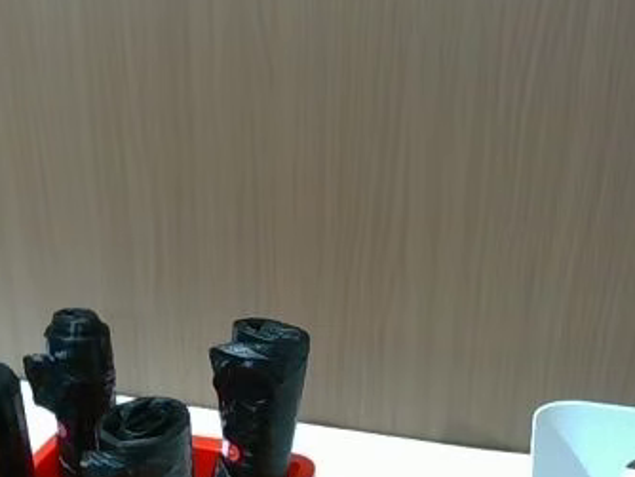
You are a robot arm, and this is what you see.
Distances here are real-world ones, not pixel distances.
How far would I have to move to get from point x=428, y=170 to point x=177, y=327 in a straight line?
Roughly 25.6 centimeters.

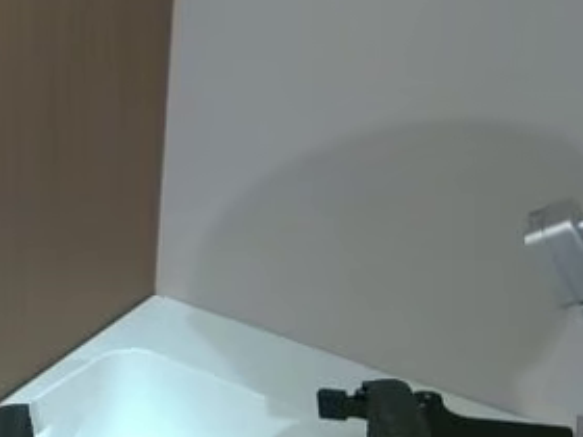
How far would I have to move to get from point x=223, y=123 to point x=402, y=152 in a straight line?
Roughly 18.9 centimeters.

